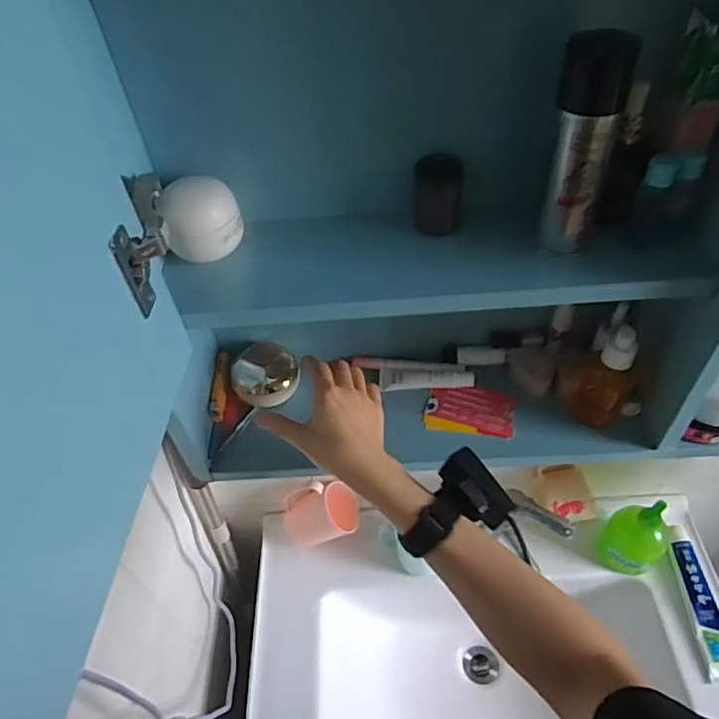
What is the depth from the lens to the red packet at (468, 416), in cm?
59.9
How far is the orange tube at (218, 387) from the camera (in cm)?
60.1
